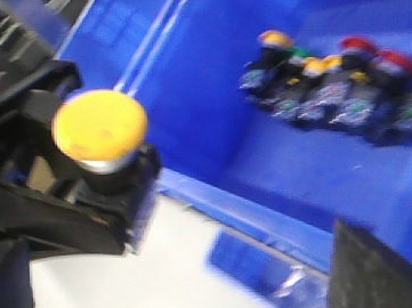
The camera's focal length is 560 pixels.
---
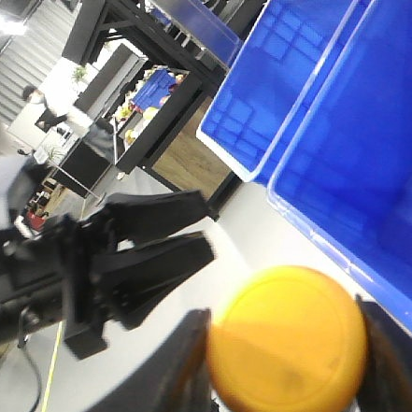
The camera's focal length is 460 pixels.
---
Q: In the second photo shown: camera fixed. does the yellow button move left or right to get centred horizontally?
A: left
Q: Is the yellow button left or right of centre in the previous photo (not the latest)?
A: left
